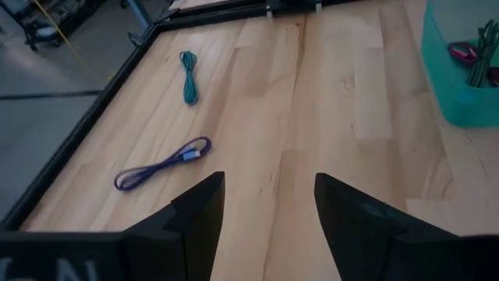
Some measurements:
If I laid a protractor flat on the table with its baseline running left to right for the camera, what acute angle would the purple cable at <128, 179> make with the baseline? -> About 16°.
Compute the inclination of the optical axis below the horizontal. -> About 49°.
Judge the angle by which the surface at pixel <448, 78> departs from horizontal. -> About 83°.
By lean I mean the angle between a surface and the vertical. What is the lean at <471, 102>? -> About 3°.
